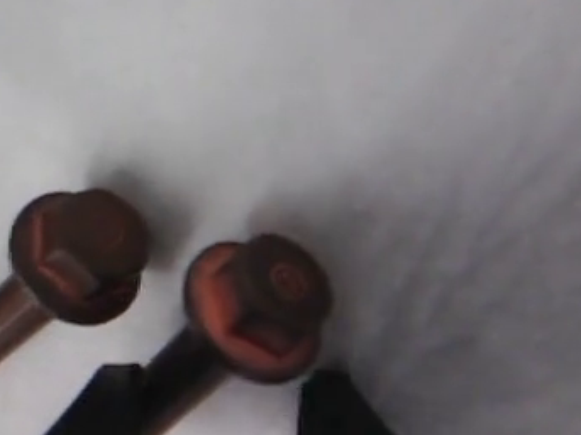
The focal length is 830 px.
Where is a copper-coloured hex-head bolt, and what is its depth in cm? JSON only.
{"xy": [258, 295], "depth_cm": 10.2}
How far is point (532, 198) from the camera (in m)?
0.101
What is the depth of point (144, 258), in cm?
12.4
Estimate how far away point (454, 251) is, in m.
0.107
